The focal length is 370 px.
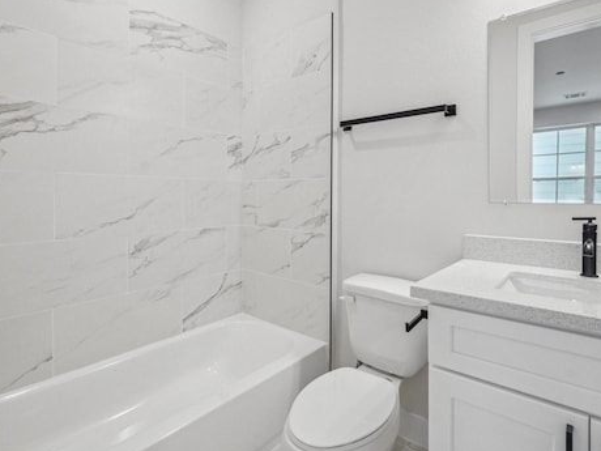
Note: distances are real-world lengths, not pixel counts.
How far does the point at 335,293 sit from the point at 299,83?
3.93 ft

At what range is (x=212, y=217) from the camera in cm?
228

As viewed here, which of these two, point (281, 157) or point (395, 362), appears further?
point (281, 157)

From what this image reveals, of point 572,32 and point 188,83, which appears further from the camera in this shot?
point 188,83

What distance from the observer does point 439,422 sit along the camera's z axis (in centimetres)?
105

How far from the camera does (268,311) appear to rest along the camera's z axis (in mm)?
2322

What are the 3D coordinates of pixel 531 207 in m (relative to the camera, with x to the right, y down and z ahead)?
(0.88, -0.07, 1.35)

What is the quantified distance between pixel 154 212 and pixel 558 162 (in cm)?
187

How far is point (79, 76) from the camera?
1.73 meters

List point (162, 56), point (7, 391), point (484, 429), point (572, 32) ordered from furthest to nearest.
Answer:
point (162, 56) > point (7, 391) > point (572, 32) > point (484, 429)

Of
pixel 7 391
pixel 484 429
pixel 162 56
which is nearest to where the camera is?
pixel 484 429

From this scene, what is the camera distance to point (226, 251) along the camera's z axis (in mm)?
2374

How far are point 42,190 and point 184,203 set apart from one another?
0.66m

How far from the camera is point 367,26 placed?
1.81 m

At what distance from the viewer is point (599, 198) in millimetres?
1203

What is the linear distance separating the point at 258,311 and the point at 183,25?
174 cm

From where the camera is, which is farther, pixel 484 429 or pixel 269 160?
pixel 269 160

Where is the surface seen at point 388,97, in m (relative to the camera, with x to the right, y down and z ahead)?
(0.43, -0.62, 1.75)

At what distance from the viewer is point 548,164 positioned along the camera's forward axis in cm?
131

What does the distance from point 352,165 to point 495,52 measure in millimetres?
800

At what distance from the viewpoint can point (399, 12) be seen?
66.6 inches

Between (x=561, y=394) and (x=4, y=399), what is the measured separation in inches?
76.6

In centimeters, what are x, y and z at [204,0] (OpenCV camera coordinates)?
(-56, -132, 219)
